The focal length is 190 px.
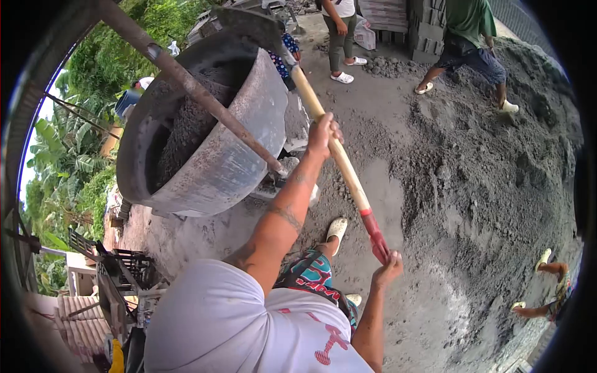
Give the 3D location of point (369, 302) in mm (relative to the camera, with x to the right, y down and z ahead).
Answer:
(209, 313, 458)

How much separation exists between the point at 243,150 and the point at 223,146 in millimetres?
129

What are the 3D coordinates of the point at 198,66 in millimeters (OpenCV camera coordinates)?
(-936, -1219, 1376)

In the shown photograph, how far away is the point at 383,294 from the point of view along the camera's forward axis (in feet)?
1.481

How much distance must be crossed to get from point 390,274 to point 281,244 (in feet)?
1.033

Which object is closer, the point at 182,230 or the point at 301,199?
the point at 301,199

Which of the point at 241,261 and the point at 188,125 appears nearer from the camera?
the point at 241,261

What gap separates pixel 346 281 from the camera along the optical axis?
1360 mm

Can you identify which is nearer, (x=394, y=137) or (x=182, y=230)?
(x=394, y=137)

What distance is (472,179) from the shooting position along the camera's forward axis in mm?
1037

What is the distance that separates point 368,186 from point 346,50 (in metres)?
1.607

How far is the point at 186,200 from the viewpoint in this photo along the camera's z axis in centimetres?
83.3

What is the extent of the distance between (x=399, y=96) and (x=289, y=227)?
78.20 inches

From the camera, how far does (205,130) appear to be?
801mm

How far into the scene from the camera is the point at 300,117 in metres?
1.124

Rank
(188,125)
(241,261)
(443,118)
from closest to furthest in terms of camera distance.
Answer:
(241,261) → (188,125) → (443,118)

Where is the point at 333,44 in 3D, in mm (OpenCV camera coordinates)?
(348, -1381, 1366)

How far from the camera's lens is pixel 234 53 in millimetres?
1265

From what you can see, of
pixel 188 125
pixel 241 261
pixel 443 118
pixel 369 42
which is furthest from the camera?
pixel 369 42

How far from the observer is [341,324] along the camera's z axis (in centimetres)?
34.8

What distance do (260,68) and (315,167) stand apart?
2.040ft

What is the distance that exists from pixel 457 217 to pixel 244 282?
169.5 cm

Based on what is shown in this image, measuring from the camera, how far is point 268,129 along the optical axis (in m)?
0.958
